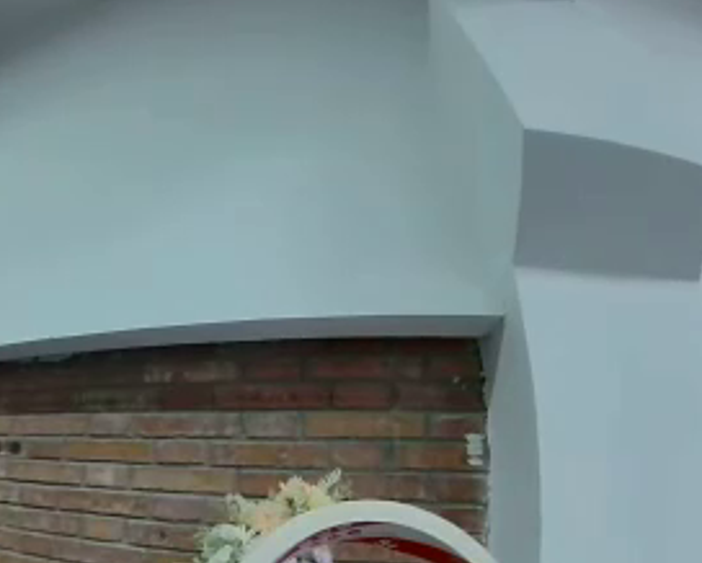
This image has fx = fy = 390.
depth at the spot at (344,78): 38.8 in
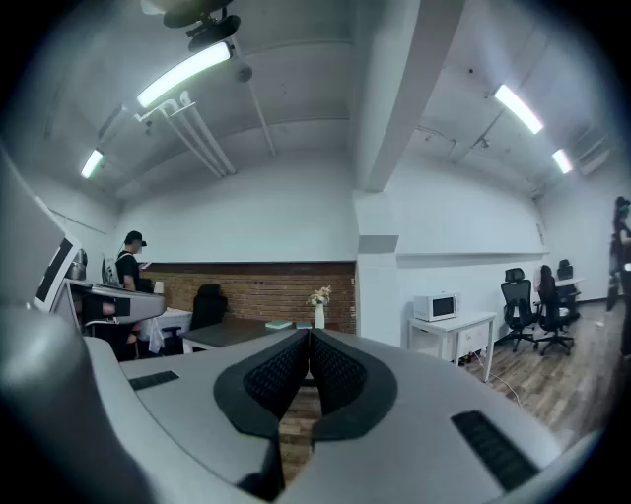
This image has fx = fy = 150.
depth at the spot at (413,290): 59.3 in
